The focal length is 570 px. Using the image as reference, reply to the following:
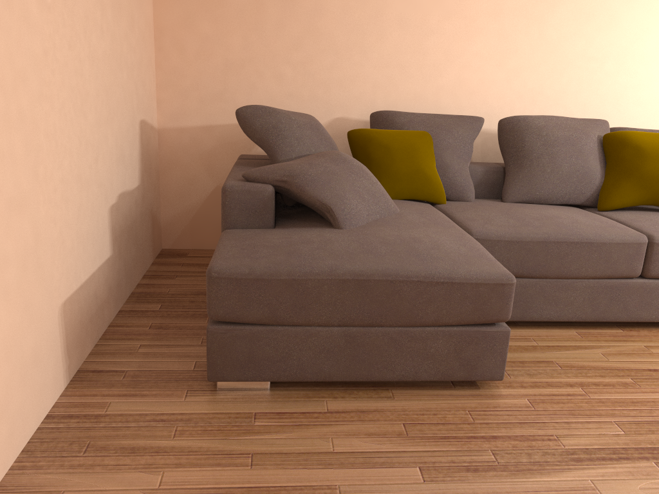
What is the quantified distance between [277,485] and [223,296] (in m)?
0.75

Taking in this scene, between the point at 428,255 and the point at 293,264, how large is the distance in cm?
59

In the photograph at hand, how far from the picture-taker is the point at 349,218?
274 cm

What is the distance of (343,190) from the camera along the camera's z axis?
2.82 meters

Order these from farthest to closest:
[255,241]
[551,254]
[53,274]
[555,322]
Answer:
[555,322]
[551,254]
[255,241]
[53,274]

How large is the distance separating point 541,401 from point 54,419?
1.95 metres

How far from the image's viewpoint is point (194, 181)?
13.7 ft

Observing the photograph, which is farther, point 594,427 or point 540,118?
point 540,118

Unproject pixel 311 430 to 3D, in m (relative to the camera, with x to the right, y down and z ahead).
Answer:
(-0.07, 0.69, 2.14)

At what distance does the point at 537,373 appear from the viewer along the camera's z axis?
2.65 metres

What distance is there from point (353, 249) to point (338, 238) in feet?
0.46

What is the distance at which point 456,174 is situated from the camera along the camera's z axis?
370cm

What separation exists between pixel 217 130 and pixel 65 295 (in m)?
2.06

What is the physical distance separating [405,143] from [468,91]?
0.93 m

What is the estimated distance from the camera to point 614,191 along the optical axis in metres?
3.58

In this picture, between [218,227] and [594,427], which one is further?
[218,227]

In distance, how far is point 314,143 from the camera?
339cm

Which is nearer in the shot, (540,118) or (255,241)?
(255,241)

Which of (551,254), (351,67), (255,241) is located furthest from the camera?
(351,67)

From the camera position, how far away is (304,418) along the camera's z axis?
7.26 feet

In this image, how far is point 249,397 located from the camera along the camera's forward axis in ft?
7.68

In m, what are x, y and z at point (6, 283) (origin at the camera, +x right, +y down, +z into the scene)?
(-1.03, 0.12, 1.82)

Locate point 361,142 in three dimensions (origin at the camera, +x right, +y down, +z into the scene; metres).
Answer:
(0.20, -0.66, 3.59)
